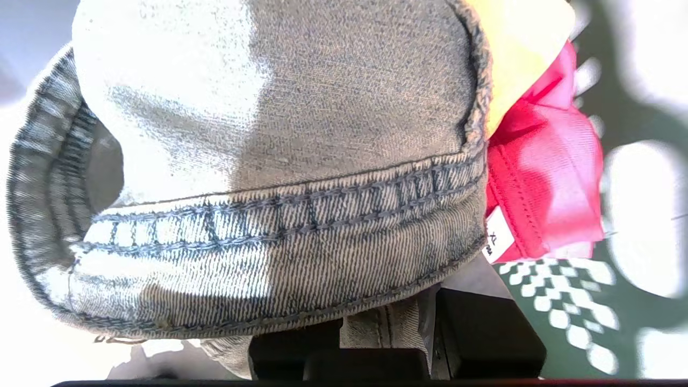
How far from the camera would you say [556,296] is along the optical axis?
336 mm

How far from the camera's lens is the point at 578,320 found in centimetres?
30.6

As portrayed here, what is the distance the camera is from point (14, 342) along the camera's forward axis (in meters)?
0.621

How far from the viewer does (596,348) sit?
11.26 inches

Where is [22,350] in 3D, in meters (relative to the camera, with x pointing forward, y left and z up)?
(0.625, 0.591, -0.289)

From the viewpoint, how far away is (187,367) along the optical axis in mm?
622

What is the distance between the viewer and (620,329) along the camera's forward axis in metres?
0.261

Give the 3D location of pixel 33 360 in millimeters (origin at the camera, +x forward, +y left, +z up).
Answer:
(626, 572, -309)

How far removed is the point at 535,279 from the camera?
1.210 feet

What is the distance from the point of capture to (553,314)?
33.7 cm

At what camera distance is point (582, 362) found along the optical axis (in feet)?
0.968
